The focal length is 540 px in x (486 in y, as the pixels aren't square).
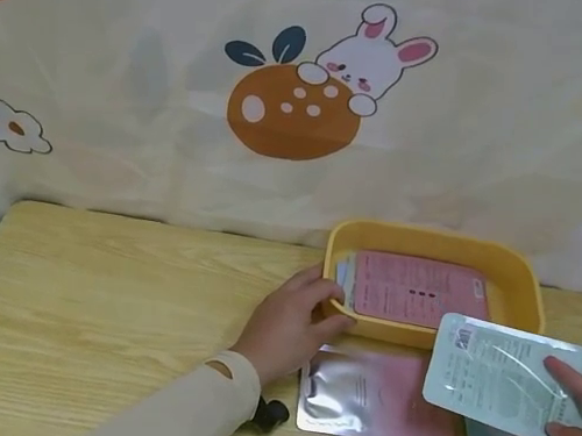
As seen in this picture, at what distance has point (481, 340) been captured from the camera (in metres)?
0.568

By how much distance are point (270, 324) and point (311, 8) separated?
32.8 cm

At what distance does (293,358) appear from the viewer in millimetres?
544

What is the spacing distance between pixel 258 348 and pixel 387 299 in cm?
20.9

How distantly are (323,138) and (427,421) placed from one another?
0.350 metres

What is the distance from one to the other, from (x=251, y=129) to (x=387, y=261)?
0.275 meters

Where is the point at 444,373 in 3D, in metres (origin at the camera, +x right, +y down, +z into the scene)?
(0.146, 0.168, 0.539)

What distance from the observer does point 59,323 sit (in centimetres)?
59.2

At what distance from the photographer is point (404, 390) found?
607 millimetres

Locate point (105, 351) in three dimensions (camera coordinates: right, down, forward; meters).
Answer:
(-0.208, 0.168, 0.582)

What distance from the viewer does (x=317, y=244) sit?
747 mm

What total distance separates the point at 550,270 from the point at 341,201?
28.7 cm

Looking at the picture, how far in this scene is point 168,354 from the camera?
594mm

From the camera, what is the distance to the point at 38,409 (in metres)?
0.524

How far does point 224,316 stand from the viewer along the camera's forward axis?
63.8cm

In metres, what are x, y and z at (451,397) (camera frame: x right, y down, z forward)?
(0.149, 0.188, 0.524)

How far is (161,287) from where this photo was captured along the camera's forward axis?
2.130 feet
